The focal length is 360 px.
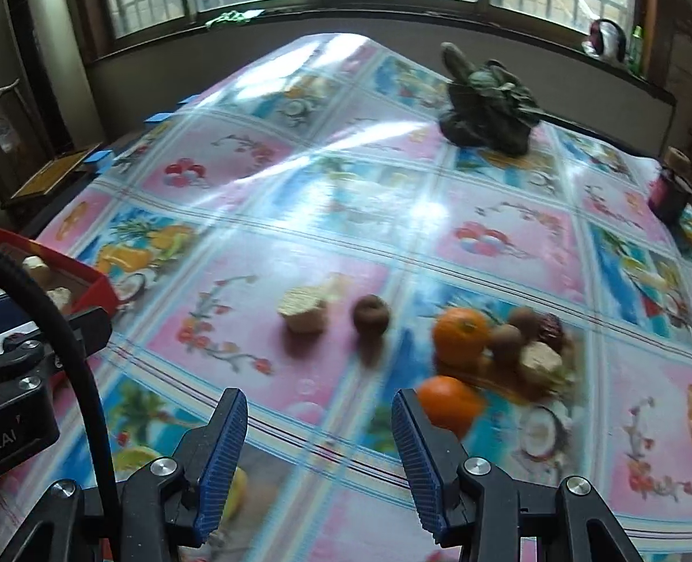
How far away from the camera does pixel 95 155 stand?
1.237ft

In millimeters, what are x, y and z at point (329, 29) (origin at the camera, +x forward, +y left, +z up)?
(1068, 35, 928)

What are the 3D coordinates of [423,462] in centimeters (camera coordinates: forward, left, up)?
(8.2, -2.1, -4.6)

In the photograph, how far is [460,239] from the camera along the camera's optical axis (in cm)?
26.8

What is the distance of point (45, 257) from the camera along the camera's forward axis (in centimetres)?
24.0

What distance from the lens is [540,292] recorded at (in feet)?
0.76

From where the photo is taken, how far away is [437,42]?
1.00 m

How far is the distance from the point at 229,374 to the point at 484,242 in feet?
0.69

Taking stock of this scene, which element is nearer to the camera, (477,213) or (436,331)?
(436,331)

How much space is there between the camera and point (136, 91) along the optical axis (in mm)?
1398

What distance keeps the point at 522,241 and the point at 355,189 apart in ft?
0.50

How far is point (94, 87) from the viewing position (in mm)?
1396

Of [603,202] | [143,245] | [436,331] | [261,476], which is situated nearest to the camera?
[261,476]

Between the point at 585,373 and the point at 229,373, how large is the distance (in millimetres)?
222

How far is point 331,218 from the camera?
11.31 inches

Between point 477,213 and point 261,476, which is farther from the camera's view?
point 477,213

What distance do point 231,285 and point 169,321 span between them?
0.165ft

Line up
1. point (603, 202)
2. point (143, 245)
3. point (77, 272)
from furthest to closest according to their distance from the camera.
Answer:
1. point (603, 202)
2. point (143, 245)
3. point (77, 272)

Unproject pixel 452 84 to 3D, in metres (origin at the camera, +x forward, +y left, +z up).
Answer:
(0.381, -0.136, 0.245)

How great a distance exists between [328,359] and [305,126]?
299mm

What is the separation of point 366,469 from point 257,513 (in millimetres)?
57

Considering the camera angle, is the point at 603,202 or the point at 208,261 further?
the point at 603,202

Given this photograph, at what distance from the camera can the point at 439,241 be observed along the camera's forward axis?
0.27 metres
